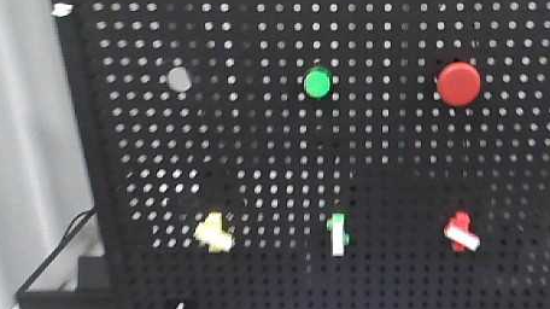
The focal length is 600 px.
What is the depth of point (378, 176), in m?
0.608
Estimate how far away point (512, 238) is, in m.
0.637
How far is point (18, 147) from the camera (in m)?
1.433
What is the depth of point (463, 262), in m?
0.650
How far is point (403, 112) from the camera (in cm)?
57.7
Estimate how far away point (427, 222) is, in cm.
62.8
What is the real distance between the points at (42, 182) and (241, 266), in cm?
95.3
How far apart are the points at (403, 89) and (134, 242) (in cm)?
33.0
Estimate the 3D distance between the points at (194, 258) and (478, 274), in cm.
30.8
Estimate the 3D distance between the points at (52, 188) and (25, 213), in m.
0.164
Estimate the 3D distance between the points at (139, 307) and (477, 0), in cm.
48.4
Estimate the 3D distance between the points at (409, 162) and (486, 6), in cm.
16.0
